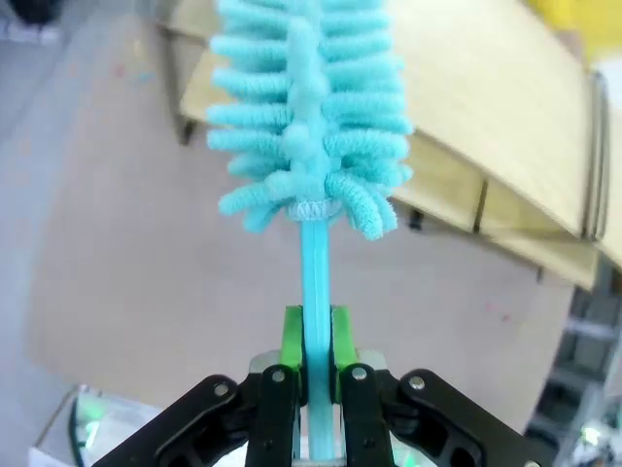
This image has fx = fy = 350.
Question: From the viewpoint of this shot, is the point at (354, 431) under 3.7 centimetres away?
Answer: No.

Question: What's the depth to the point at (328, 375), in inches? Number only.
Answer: 4.8

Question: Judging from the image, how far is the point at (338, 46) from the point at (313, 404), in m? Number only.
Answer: 0.126

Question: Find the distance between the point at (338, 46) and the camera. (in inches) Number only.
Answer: 4.2

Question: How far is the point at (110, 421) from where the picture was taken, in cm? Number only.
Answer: 55.5

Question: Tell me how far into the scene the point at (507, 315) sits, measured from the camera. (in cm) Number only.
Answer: 70.3

